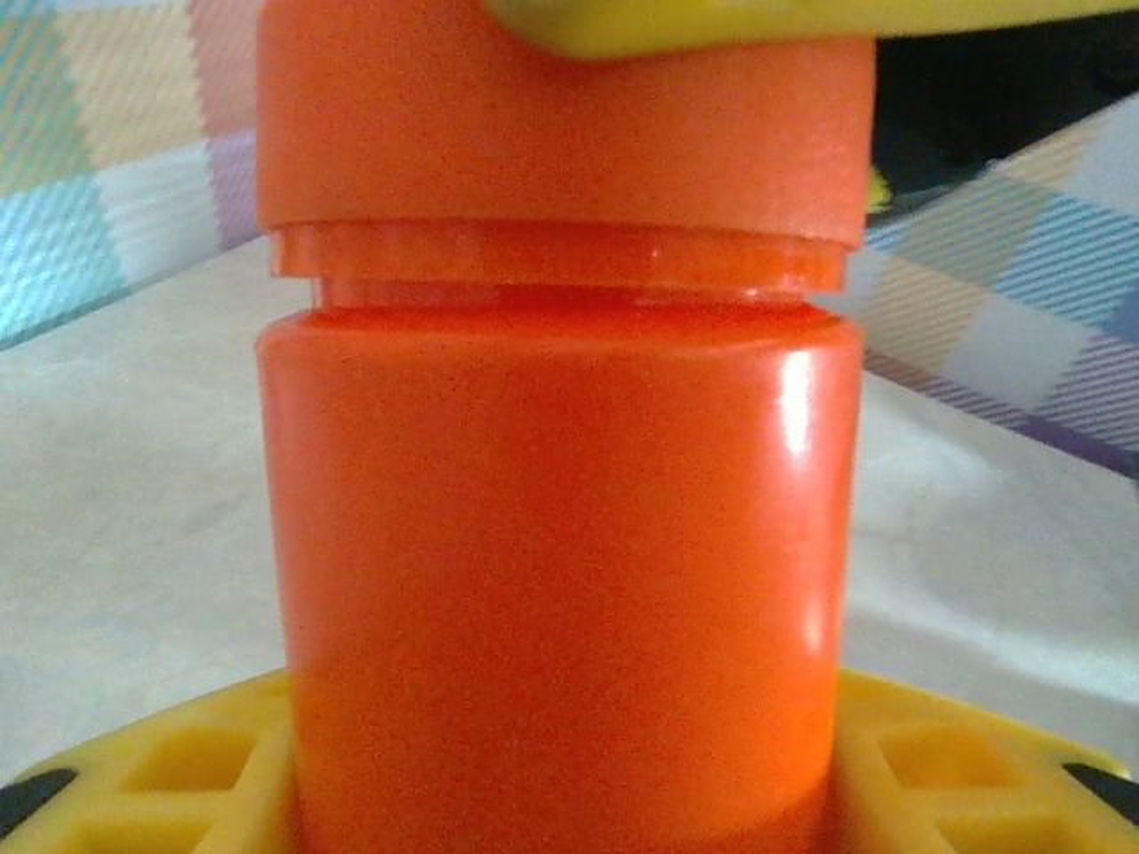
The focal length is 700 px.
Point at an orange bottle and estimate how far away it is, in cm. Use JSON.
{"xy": [559, 395], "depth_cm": 4.7}
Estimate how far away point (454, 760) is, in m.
0.054
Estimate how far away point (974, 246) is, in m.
0.578
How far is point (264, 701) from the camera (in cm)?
7.3
